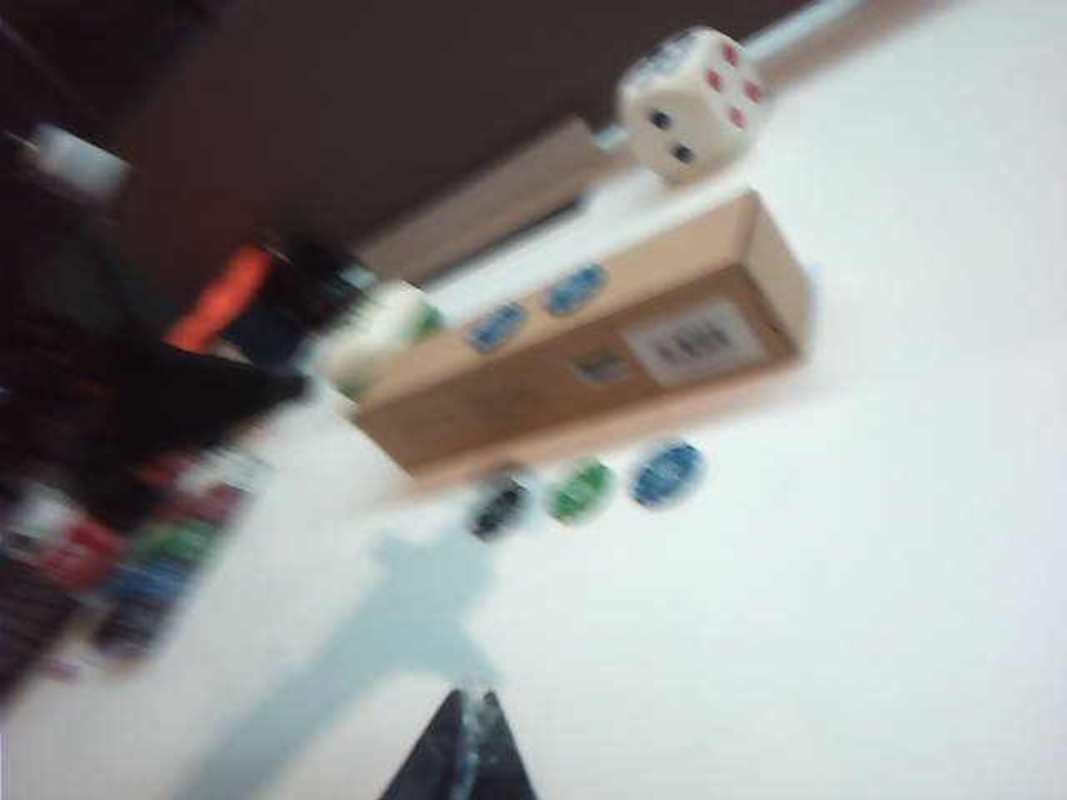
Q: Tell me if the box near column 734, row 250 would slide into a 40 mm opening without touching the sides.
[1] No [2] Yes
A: [1]
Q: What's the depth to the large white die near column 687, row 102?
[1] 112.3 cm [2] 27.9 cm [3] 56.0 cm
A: [3]
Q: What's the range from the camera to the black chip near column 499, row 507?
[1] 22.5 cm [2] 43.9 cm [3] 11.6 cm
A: [2]
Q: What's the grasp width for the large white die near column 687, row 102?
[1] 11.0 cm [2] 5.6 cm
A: [1]
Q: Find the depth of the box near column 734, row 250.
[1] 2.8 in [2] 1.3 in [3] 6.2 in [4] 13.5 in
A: [4]
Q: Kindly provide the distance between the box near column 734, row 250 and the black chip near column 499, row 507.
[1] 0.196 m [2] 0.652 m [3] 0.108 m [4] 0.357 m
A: [1]
